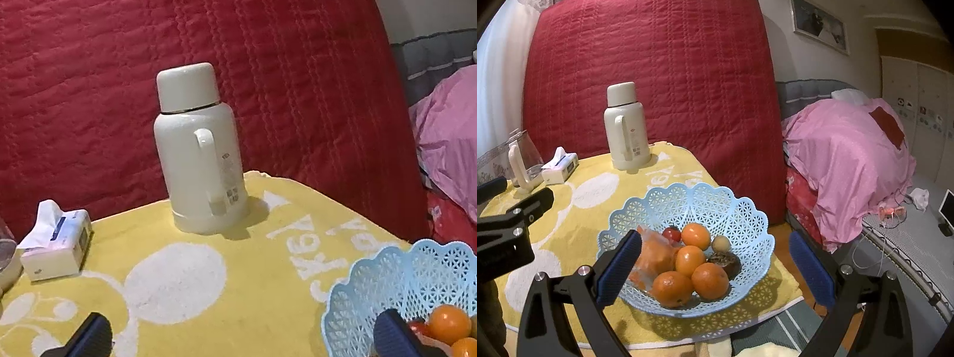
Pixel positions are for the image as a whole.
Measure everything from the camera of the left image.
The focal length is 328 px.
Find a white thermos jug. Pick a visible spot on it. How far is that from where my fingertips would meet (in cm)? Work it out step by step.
Where the fingertips would meet: pixel (242, 305), depth ~ 13.1 cm
White thermos jug: pixel (201, 151), depth ~ 41.4 cm
Forward = object depth - fingertip depth = 41.4 - 13.1 = 28.3 cm
Right of the fingertips ~ -5.3 cm
Down from the fingertips ~ -12.5 cm
Distance = sqrt(forward**2 + right**2 + down**2) = sqrt(28.3**2 + (-5.3)**2 + (-12.5)**2) = 31.4 cm
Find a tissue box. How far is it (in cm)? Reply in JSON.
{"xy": [59, 239], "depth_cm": 43.9}
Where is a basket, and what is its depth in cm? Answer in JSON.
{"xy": [447, 273], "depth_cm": 28.5}
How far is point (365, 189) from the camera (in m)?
1.129
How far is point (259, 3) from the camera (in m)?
0.944
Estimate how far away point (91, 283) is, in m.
0.411
